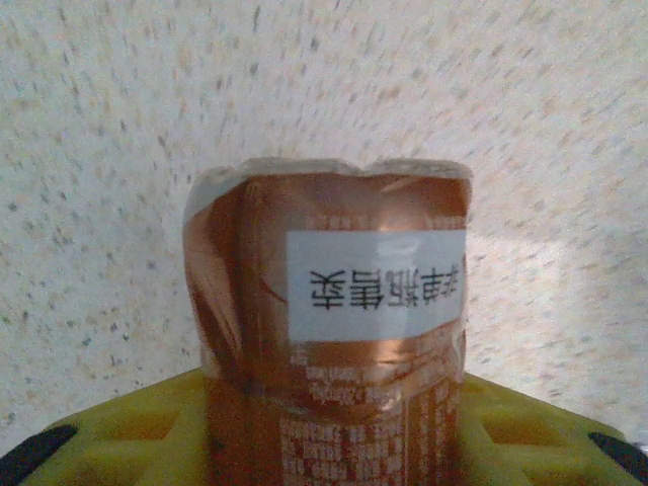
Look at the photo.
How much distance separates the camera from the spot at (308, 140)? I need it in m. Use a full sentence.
The spot at (308, 140) lies at roughly 0.16 m from the camera.
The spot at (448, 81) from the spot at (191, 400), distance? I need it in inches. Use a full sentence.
From the spot at (448, 81) to the spot at (191, 400) it is 6 in.
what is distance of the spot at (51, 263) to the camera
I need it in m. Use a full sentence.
Along the camera's viewing axis, the spot at (51, 263) is 0.15 m out.
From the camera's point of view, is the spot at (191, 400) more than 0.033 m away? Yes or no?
Yes.
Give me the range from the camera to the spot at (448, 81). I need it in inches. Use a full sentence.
In camera coordinates, the spot at (448, 81) has a depth of 7 in.
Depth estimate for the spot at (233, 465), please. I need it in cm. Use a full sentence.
Seen from the camera, the spot at (233, 465) lies at a depth of 6 cm.
